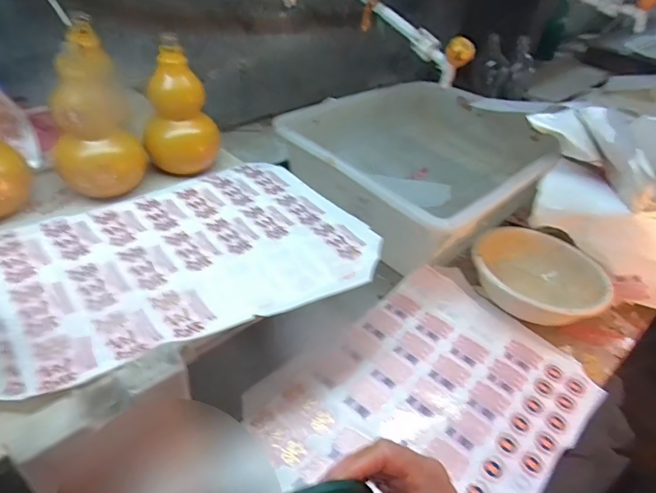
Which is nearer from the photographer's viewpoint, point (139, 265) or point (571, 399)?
point (139, 265)

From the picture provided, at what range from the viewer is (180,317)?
43.1 centimetres

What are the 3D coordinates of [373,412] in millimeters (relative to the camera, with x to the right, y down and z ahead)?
(52, 193, 513)

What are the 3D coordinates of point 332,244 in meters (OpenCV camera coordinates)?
(0.006, -0.002, 0.542)

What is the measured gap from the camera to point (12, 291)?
17.21 inches

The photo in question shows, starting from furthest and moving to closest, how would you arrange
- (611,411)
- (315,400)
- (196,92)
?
(611,411) > (196,92) > (315,400)

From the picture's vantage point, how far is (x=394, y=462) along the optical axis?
31.9 cm

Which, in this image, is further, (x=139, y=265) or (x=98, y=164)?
(x=98, y=164)

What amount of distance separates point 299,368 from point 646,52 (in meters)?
1.628

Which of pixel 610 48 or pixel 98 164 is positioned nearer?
pixel 98 164

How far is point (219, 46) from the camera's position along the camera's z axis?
2.960ft

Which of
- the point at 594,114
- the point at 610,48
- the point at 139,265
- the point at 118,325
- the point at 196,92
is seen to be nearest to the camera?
the point at 118,325

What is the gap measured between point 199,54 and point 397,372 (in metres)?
0.731

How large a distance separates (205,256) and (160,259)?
0.157ft

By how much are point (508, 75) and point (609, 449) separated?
3.235ft

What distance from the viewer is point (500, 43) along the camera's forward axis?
43.31 inches

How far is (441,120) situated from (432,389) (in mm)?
624

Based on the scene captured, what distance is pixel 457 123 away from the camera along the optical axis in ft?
3.110

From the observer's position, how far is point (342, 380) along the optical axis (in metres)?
0.546

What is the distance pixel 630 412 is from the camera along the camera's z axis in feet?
4.450

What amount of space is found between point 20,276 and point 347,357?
374 millimetres

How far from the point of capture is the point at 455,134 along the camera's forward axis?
0.928m

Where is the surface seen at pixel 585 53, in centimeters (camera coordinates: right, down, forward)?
(104.5, -78.2, 179.3)
